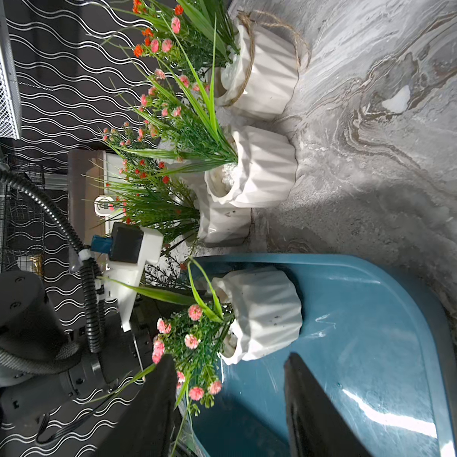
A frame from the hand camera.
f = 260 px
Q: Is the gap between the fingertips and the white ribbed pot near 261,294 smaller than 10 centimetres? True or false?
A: False
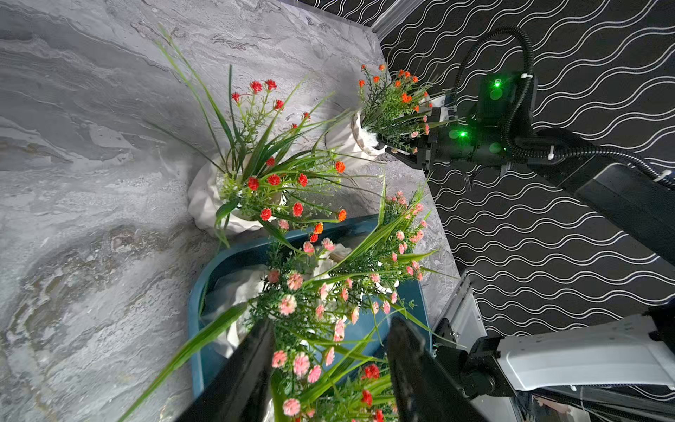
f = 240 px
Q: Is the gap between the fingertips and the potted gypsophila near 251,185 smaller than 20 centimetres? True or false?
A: True
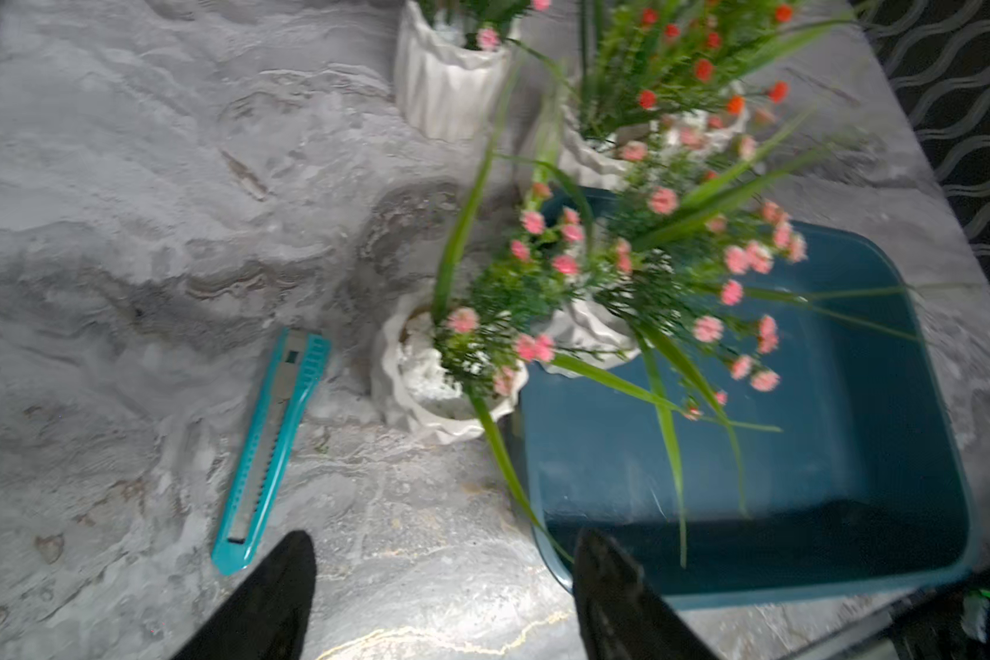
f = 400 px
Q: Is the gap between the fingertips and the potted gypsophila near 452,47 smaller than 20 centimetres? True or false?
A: False
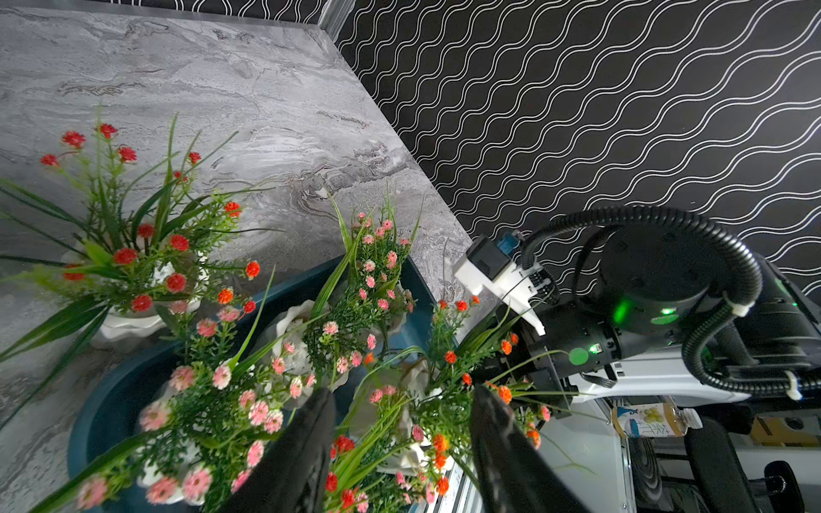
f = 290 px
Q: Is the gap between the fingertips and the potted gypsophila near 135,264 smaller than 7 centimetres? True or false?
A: False
